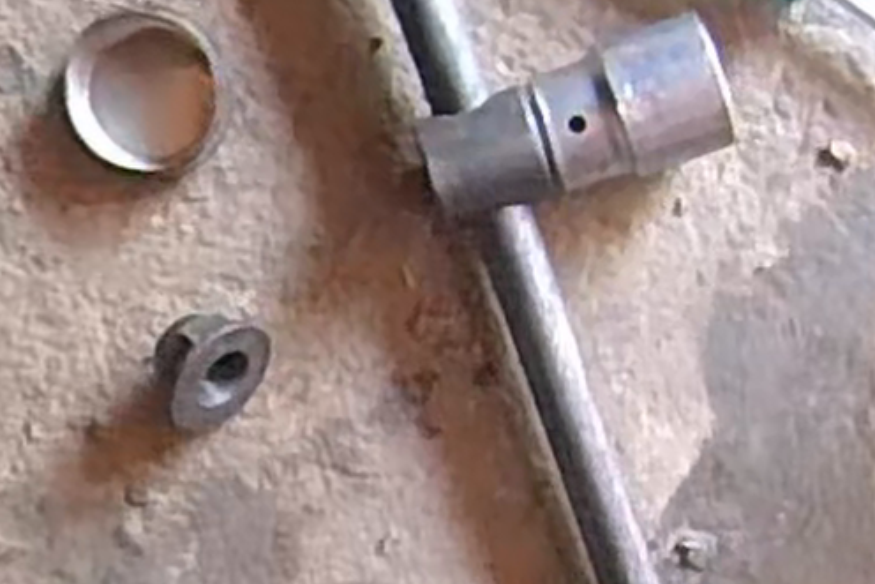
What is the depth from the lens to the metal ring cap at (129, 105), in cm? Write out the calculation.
Opposite edges: (140, 8), (140, 179)
Actual span parallel to the image plane ≈ 5.6 cm
Apparent span = 179 - 8 = 171 px
Focal length ≈ 1390 px
Depth = focal length · actual span / apparent span = 1390 · 5.6 / 171 = 45.5 cm
